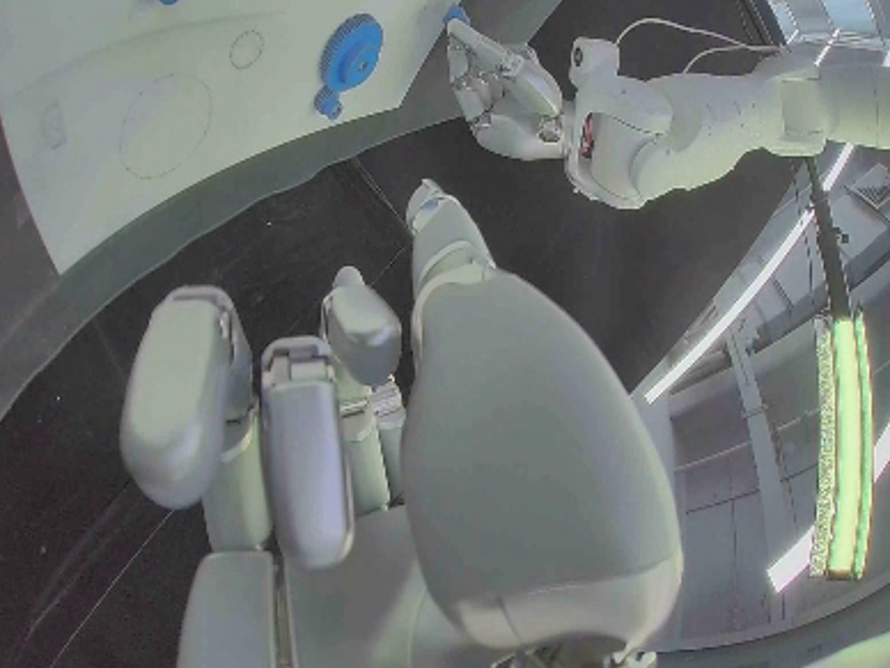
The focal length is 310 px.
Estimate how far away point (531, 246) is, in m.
1.025
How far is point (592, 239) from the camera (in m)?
0.987
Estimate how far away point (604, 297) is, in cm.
104.8
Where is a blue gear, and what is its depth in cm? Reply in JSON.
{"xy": [352, 53], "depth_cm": 21.1}
